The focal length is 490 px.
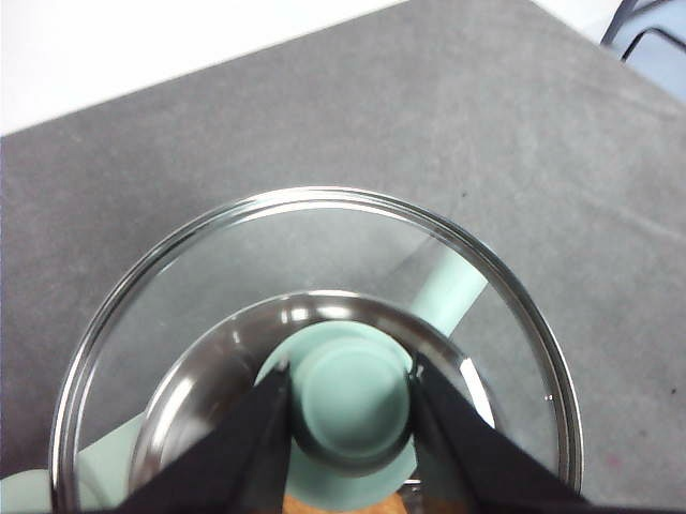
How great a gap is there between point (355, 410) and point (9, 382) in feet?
1.066

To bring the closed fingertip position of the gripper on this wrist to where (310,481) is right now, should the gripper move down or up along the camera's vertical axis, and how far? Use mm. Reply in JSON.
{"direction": "down", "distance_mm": 22}

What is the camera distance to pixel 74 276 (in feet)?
1.232

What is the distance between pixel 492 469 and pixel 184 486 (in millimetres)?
46

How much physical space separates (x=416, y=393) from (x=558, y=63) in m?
0.645

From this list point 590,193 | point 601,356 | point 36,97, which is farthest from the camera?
point 590,193

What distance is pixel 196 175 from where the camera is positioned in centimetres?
44.7

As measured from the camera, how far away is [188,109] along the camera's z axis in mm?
491

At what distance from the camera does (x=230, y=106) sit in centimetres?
50.1

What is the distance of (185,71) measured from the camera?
1.711 ft

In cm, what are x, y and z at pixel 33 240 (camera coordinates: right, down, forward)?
(-25.1, -1.4, 38.8)

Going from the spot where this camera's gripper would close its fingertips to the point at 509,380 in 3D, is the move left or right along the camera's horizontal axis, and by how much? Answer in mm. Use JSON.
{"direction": "right", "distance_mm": 123}

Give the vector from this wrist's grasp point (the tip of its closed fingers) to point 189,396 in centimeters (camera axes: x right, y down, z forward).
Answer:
(-5.4, 1.6, 3.7)

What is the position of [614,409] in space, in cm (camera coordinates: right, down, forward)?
(20.5, 11.9, 38.1)

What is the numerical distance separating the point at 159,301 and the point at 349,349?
1.008 ft

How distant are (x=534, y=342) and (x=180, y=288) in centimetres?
29.4

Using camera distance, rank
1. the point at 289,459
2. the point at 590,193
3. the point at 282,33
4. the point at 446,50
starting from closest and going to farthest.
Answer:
the point at 289,459
the point at 590,193
the point at 282,33
the point at 446,50

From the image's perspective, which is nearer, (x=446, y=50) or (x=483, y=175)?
(x=483, y=175)

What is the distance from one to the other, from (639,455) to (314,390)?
1.187 ft

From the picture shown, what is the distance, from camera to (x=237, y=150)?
470 mm

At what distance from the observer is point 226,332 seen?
0.551ft

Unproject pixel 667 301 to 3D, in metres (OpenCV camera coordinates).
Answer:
(0.287, 0.040, 0.445)

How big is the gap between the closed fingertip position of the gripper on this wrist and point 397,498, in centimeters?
8.5

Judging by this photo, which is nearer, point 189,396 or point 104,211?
point 189,396

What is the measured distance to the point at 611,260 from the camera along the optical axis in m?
0.463

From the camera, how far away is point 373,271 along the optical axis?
1.377ft

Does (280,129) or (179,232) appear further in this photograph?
(280,129)
